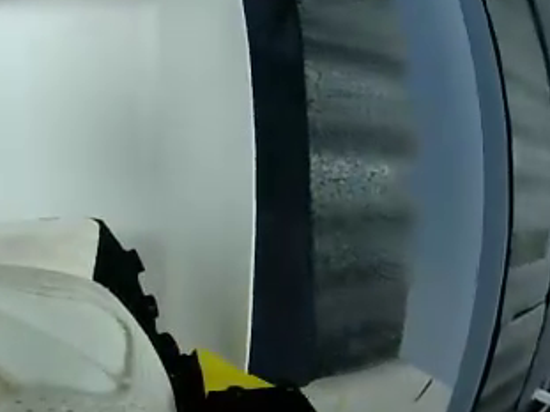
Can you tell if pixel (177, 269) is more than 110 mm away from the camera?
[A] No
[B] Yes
[B] Yes

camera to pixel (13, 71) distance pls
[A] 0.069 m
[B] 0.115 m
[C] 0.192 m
[C] 0.192 m

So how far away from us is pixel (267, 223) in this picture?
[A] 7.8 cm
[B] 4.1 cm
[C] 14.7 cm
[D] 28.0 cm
[D] 28.0 cm

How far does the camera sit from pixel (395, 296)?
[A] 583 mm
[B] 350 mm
[B] 350 mm

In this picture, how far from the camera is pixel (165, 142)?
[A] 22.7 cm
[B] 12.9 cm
[A] 22.7 cm

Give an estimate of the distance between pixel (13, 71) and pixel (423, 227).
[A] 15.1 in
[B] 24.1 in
[A] 15.1 in

